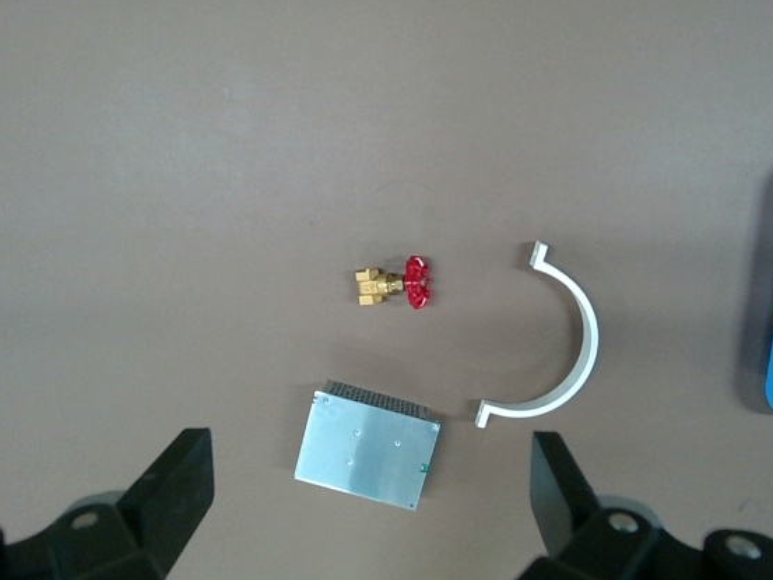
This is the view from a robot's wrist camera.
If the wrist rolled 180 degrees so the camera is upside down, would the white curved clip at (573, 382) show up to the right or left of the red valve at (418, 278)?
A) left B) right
A
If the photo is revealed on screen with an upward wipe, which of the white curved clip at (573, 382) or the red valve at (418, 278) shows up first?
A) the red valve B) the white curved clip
B
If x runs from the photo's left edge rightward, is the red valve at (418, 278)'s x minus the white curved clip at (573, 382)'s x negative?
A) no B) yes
B
